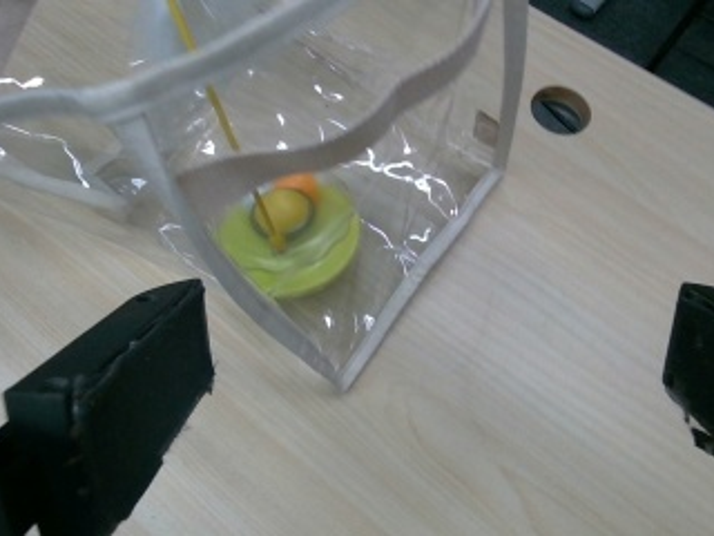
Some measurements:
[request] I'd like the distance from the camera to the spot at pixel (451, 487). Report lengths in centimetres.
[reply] Approximately 28.3 centimetres
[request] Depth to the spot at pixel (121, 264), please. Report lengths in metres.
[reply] Approximately 0.341 metres
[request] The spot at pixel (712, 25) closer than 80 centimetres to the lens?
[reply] No
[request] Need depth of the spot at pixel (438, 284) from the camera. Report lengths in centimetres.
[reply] Approximately 32.8 centimetres
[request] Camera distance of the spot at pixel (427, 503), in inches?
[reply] Approximately 11.0 inches
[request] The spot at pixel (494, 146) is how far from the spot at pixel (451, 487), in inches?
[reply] Approximately 8.8 inches
